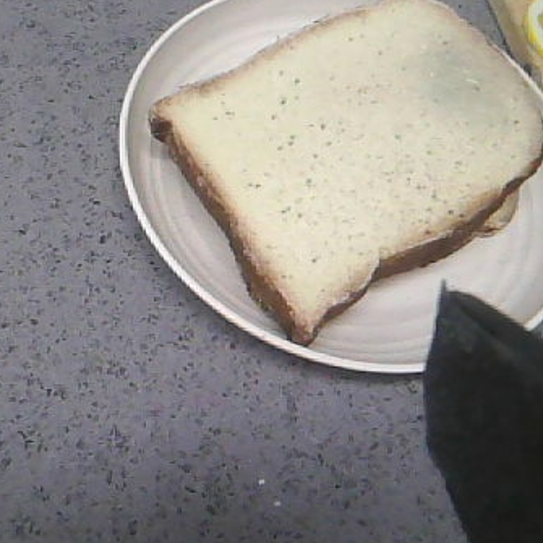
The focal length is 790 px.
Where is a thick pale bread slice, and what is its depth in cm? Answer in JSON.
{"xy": [350, 156], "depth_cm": 31.3}
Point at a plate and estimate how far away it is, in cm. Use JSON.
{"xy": [519, 269], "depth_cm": 33.6}
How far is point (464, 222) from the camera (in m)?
0.308
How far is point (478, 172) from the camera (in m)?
0.314
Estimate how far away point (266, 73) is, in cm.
32.8
